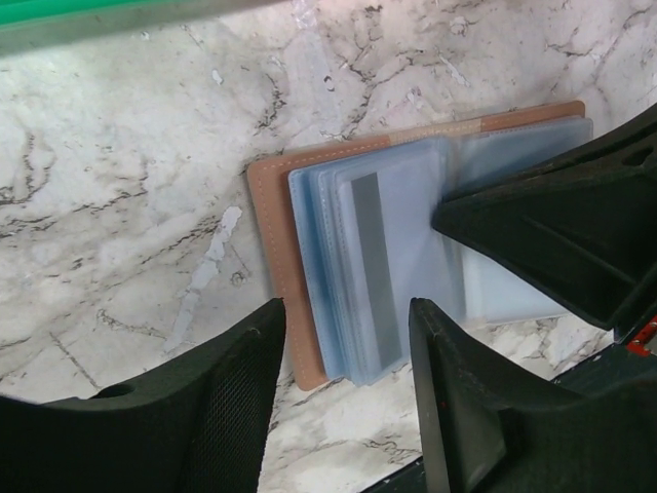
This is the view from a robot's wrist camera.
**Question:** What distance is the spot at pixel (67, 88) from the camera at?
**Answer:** 14.4 centimeters.

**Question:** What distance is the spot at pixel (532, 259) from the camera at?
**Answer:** 17.3 centimeters.

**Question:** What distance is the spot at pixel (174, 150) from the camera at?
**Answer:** 15.9 centimeters.

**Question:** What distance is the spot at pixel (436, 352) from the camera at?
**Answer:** 9.5 centimeters.

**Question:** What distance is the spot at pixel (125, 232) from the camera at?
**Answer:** 16.2 centimeters.

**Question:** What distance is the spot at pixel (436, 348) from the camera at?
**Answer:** 9.6 centimeters.

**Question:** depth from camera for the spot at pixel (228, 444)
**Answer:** 8.7 centimeters.

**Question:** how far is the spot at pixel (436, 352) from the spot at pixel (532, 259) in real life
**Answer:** 10.0 centimeters.

